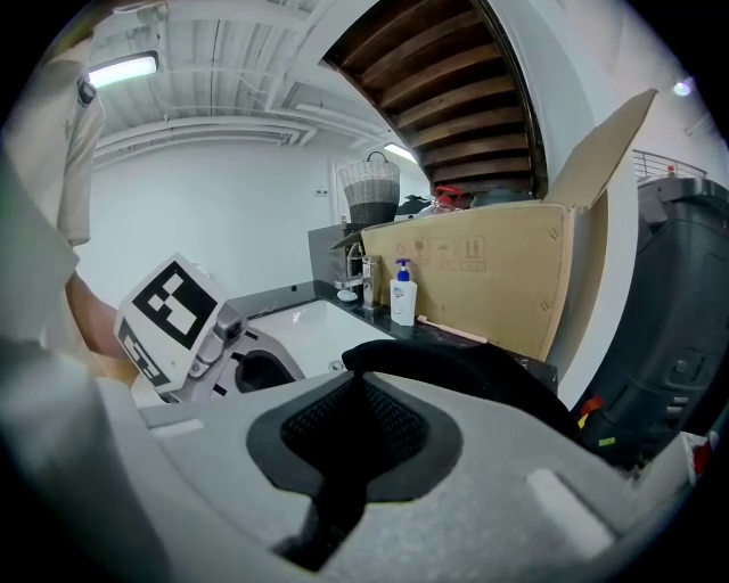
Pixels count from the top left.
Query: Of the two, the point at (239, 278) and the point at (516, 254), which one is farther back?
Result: the point at (239, 278)
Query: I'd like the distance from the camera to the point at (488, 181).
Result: 160 cm
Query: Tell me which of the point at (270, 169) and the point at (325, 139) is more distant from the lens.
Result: the point at (325, 139)
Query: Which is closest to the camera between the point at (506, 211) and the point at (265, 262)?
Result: the point at (506, 211)
